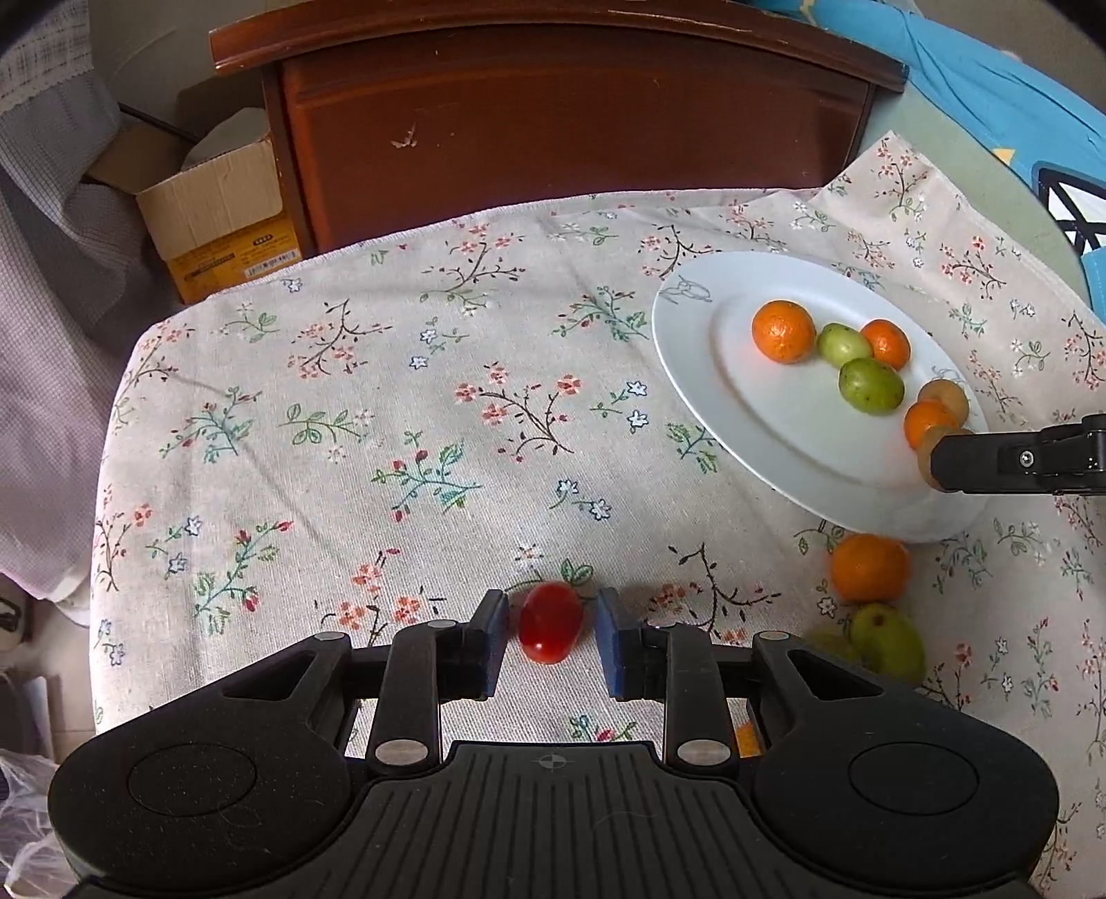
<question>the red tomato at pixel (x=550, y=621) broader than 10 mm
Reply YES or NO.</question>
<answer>YES</answer>
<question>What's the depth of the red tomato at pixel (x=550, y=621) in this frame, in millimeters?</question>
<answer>153</answer>
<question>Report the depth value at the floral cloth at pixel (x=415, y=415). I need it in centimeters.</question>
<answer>21.5</answer>
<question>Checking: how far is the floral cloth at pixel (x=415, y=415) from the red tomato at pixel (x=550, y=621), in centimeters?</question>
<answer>11.1</answer>
